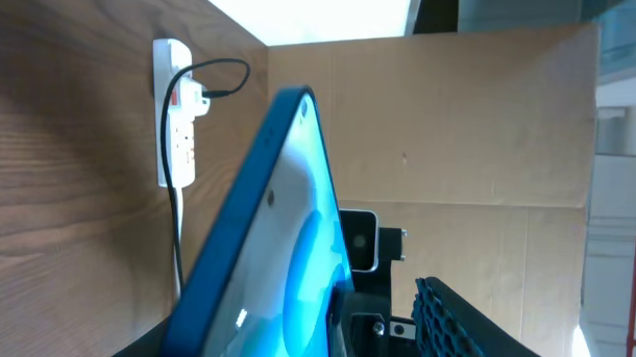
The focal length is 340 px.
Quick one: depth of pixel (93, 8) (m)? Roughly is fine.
0.37 meters.
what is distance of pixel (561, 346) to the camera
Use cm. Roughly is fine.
80 centimeters.
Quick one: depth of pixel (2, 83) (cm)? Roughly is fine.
28 centimeters.
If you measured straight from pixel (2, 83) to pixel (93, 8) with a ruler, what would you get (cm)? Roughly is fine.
14 centimeters.
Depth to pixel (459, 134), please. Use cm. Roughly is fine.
81 centimeters.
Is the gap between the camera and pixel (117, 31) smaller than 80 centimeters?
Yes.
